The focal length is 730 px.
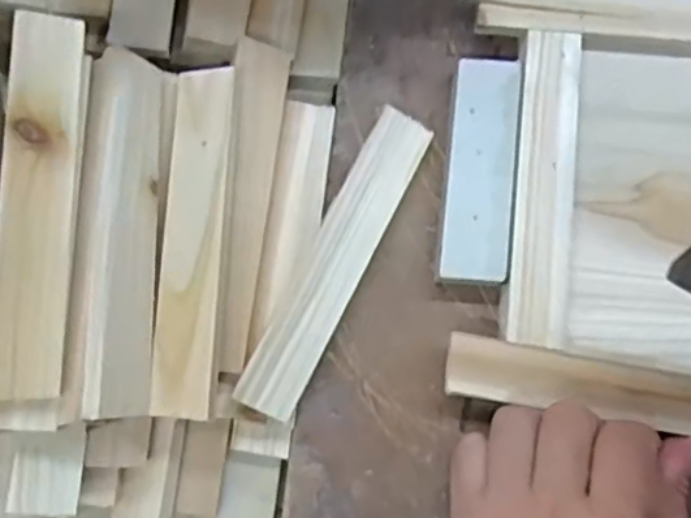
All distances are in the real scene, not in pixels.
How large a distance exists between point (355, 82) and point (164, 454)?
204mm

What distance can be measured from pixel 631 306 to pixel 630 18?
14.5cm

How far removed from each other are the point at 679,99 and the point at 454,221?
0.13m

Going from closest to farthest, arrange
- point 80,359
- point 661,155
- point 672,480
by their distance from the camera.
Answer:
point 80,359
point 672,480
point 661,155

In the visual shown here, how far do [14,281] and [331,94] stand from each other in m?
0.18

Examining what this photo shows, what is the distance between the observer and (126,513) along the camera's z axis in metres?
0.32

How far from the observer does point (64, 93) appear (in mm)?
298

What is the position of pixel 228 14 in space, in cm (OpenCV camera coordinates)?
(-5.7, -11.9, 35.5)

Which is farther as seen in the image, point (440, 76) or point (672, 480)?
point (440, 76)

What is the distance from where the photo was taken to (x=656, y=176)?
1.171 feet

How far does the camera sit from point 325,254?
1.116 feet

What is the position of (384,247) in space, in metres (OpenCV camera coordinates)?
(0.019, -0.005, 0.354)

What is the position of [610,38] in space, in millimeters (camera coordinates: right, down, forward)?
(132, -110, 365)

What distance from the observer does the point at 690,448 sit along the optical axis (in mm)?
322

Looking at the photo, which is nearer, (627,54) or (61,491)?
(61,491)

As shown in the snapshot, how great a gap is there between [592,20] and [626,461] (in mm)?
213

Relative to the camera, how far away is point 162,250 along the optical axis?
1.045 ft

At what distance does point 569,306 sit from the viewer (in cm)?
33.8

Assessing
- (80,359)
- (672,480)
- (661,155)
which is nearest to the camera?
(80,359)

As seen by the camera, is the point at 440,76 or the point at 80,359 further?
the point at 440,76

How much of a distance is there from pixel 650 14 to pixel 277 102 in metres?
0.19

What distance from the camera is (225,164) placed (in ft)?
1.08

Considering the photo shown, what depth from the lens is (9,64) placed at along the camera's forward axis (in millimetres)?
294
